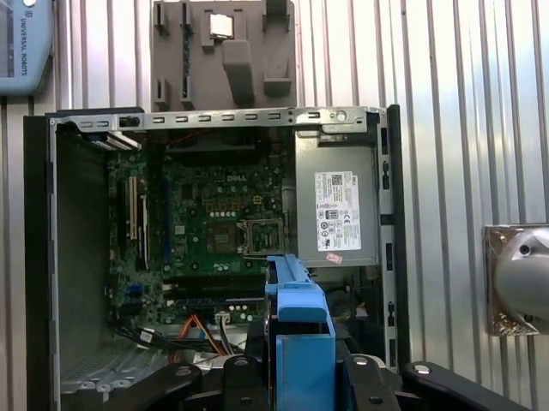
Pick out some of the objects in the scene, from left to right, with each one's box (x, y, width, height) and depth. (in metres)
green motherboard: [107, 140, 184, 185], 0.472 m
silver CPU chip: [210, 14, 24, 25], 0.485 m

